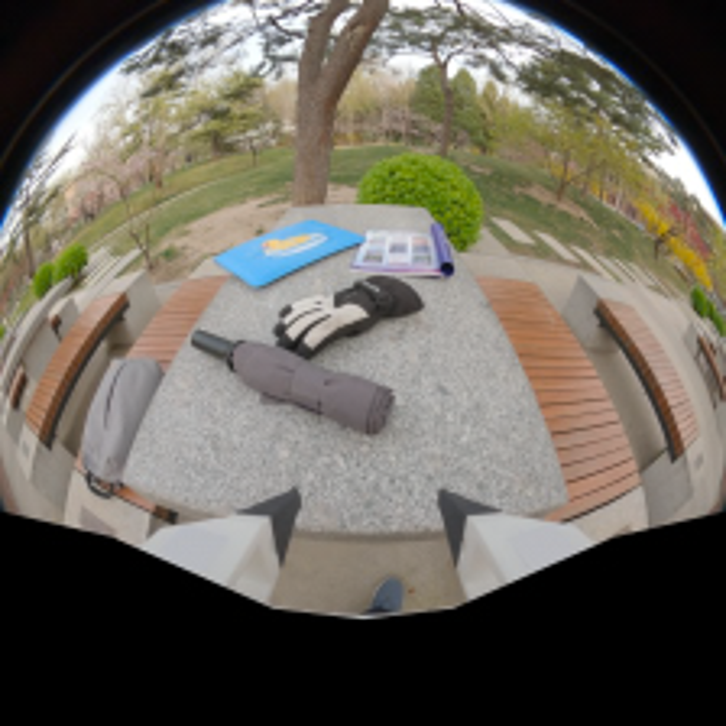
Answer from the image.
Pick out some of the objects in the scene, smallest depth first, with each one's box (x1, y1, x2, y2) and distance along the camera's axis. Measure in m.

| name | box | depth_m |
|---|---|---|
| gray folded umbrella | [191, 331, 392, 434] | 0.287 |
| black and white glove | [272, 275, 425, 360] | 0.394 |
| blue folder | [214, 220, 363, 288] | 0.596 |
| wooden bench | [480, 279, 642, 522] | 0.662 |
| wooden bench | [117, 275, 227, 522] | 1.008 |
| green round bush | [357, 152, 483, 250] | 1.600 |

